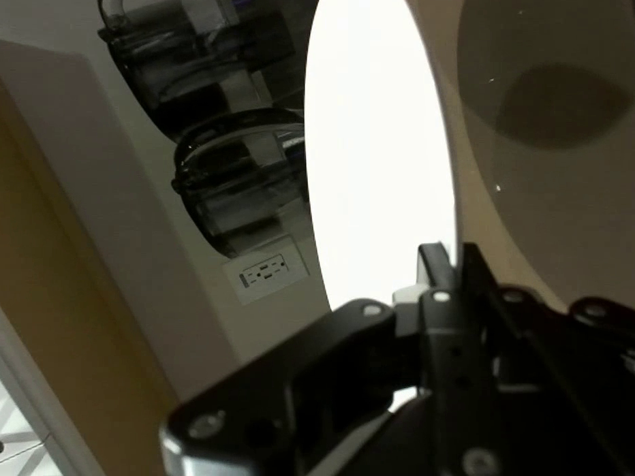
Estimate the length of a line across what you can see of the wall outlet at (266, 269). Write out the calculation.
Physical span ≈ 12.0 cm
Opposite edges: (232, 284), (300, 255)
Span in pixels = sqrt((300 - 232)^2 + (284 - 255)^2) = 74 px
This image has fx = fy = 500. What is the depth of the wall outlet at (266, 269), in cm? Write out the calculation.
Depth = focal length * physical span / span in pixels = 500 * 12.0 / 74 = 81.1 cm
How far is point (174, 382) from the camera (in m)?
0.831
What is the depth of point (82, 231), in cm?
75.4
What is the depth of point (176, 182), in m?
0.589
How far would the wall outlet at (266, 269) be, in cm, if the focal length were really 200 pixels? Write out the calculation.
Depth = focal length * physical span / span in pixels = 200 * 12.0 / 74 = 32.4 cm
